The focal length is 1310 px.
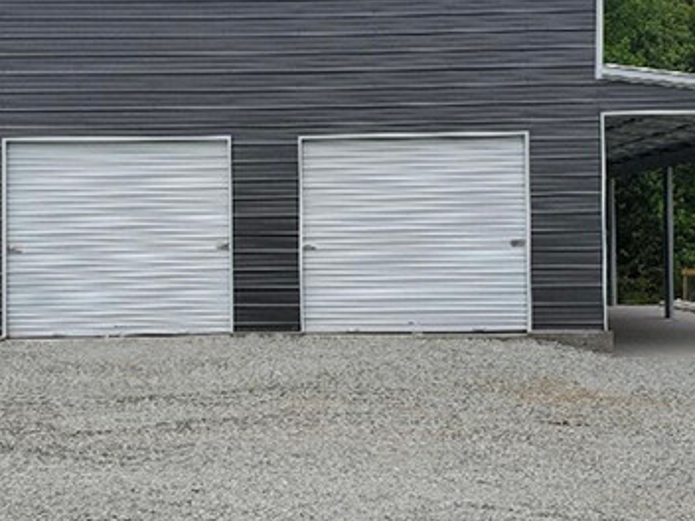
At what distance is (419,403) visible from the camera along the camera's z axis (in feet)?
35.9

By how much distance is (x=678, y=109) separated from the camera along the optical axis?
15.6 meters

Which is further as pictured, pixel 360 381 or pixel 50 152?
pixel 50 152

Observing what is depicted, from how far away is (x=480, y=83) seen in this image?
624 inches

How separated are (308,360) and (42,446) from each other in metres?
4.64

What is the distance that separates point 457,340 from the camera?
15.3 metres

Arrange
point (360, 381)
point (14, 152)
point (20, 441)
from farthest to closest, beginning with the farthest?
1. point (14, 152)
2. point (360, 381)
3. point (20, 441)

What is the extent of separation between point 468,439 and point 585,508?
2.14 m

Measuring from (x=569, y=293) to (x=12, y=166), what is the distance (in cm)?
688

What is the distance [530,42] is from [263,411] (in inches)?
283

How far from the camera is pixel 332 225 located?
15.8 m

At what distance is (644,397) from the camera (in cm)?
1179

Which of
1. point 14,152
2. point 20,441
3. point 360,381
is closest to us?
point 20,441

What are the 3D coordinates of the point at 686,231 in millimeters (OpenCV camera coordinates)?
(9769, -835, 38454)

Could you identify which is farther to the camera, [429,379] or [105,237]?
[105,237]

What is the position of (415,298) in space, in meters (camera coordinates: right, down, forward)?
(0.82, 0.46, 15.85)

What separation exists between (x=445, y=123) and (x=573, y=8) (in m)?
2.08

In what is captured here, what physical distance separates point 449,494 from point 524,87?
900 cm

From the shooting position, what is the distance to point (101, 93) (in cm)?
1574

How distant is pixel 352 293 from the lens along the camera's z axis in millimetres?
15802

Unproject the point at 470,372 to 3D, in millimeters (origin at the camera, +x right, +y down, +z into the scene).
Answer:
(1183, 1071, 12698)

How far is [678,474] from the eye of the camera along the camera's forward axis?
27.6 feet

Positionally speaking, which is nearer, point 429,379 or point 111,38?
point 429,379
